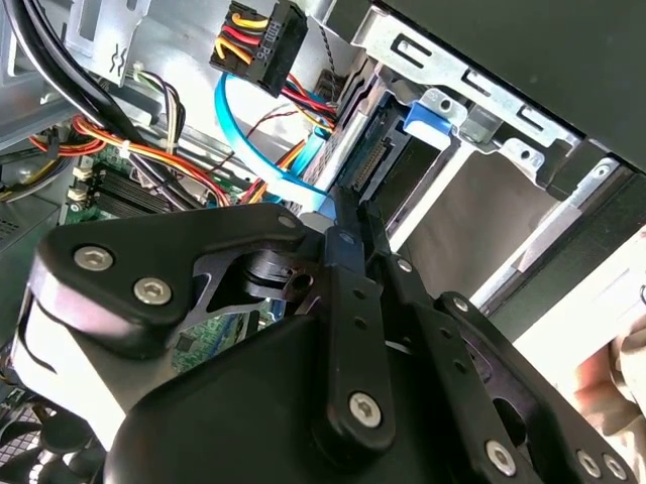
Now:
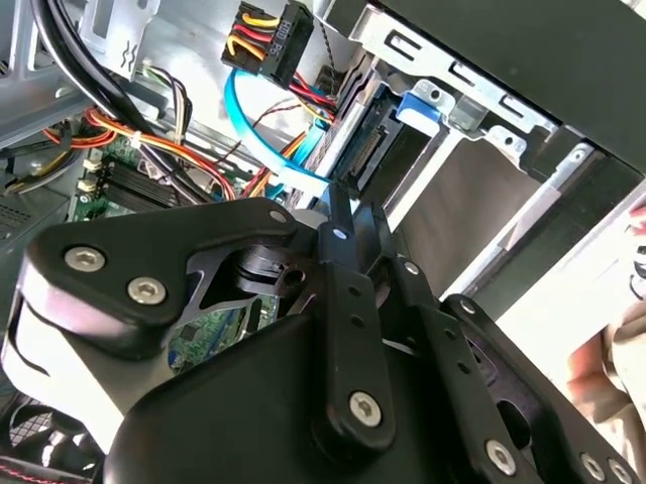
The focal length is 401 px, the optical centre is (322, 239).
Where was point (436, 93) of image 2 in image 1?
[447, 103]
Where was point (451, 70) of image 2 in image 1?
[464, 78]
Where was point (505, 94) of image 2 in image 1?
[523, 104]
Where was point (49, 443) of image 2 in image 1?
[38, 461]
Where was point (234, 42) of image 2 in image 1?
[222, 45]
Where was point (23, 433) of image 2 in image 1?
[11, 451]
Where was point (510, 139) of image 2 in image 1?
[526, 153]
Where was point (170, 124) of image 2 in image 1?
[163, 130]
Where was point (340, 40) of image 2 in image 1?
[341, 44]
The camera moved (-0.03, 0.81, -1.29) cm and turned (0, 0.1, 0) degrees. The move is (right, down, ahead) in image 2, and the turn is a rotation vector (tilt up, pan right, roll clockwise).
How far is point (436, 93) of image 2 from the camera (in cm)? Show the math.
Match in image 1: (447, 103)
Lens distortion: small
Without the rotation = (447, 103) rotated by (0, -0.1, 0) degrees = (446, 103)
Shift in x = 446 − 436 = 10 px
Pixels from centre = 446 − 322 = 124 px
Depth = (focal length × move right − pixels from centre × move ahead) ÷ shift = (401 × (-0.03) − 124 × (-1.29)) ÷ 10 = (-12.03 − (-159.96)) ÷ 10 = 147.93 ÷ 10 = 14.8 cm
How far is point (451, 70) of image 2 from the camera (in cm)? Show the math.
Match in image 1: (464, 78)
Lens distortion: small
Without the rotation = (464, 78) rotated by (0, -0.1, 0) degrees = (463, 78)
Shift in x = 463 − 451 = 12 px
Pixels from centre = 463 − 322 = 141 px
Depth = (focal length × move right − pixels from centre × move ahead) ÷ shift = (401 × (-0.03) − 141 × (-1.29)) ÷ 12 = (-12.03 − (-181.89)) ÷ 12 = 169.86 ÷ 12 = 14.2 cm
